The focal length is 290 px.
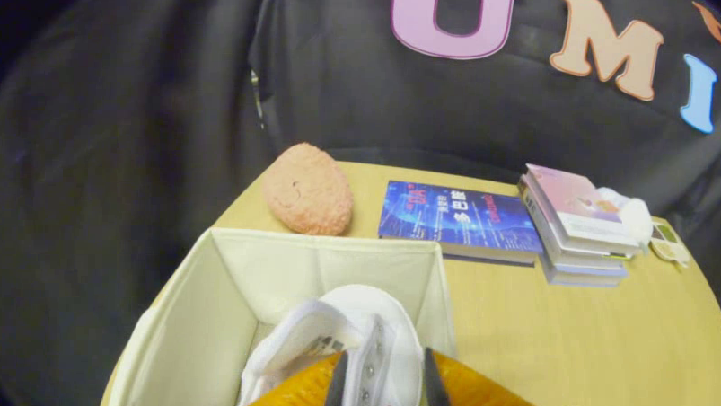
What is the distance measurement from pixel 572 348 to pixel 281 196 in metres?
0.510

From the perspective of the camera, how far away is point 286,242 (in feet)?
0.792

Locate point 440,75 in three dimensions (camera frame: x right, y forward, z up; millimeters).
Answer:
(181, 644, 365)

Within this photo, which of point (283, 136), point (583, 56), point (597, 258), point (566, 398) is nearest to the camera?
point (566, 398)

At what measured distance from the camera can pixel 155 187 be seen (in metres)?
0.562

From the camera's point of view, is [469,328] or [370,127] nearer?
[469,328]

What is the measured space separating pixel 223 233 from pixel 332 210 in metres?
0.218

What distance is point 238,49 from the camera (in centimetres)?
60.0

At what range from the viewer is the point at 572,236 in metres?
0.349

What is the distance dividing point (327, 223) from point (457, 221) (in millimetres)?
209

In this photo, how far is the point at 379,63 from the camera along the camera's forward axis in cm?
66.0

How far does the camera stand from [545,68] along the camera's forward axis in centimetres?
54.8

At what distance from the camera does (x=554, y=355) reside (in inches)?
10.67

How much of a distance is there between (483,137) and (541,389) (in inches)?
26.12

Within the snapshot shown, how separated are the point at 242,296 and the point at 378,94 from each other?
0.626 metres

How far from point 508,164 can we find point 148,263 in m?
0.957

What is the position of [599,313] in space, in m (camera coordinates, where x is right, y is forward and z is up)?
(0.378, 0.321, -0.187)

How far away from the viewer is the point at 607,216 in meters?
0.388

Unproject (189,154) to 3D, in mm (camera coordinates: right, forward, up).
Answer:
(-419, 626, 148)

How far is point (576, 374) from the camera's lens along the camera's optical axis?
23.6 cm

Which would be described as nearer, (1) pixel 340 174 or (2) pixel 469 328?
(2) pixel 469 328

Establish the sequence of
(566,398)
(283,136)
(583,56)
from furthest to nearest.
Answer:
1. (283,136)
2. (583,56)
3. (566,398)

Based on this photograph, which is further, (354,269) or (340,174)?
(340,174)
